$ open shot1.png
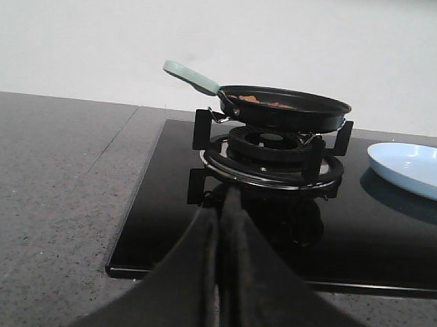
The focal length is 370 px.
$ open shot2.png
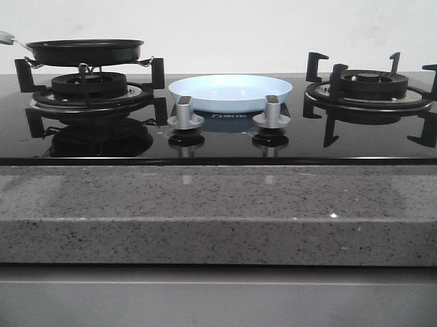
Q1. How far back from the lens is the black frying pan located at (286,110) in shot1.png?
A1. 37.5 centimeters from the camera.

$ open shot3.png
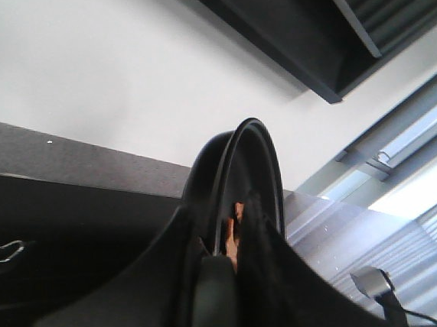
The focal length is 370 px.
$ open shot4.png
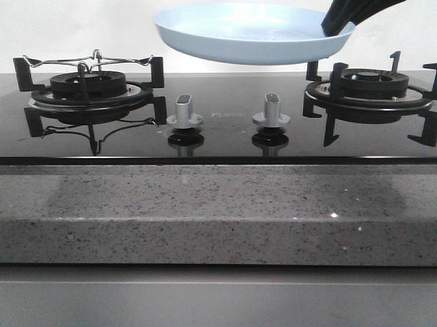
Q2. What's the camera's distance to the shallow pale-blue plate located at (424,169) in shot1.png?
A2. 51.4 centimeters or so.

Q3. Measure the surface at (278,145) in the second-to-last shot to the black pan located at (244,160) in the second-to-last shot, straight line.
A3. About 65.0 centimeters apart.

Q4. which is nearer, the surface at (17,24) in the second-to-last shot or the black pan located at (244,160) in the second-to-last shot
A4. The black pan located at (244,160) in the second-to-last shot is nearer the lens.

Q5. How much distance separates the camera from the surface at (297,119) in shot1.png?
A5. Roughly 38.0 centimeters from the viewpoint.

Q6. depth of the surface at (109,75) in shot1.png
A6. Around 70.7 centimeters.

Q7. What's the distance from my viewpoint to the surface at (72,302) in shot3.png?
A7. It's 41.8 centimeters away.

